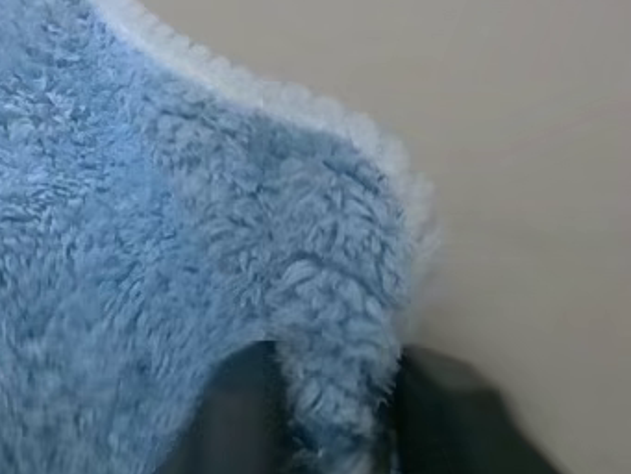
From the camera's point of view, which is nearer: the spot at pixel (x=302, y=265) or the spot at pixel (x=123, y=73)?
The spot at pixel (x=302, y=265) is closer to the camera.
Estimate, in the real 3D scene, the distance from the spot at pixel (x=232, y=447) to the spot at pixel (x=317, y=217).
Estimated: 3.5 centimetres.
Tell me the distance from the camera to the spot at pixel (x=317, y=217).
9.4 centimetres or so.
Next: the spot at pixel (x=232, y=447) or the spot at pixel (x=195, y=100), which is closer to the camera?
It looks like the spot at pixel (x=232, y=447) is nearer.
Given 6 centimetres, is the spot at pixel (x=243, y=100) nearer the camera than that? Answer yes or no.
no
What distance is the spot at pixel (x=87, y=361) from the camera at?
I'd estimate 9.7 centimetres.
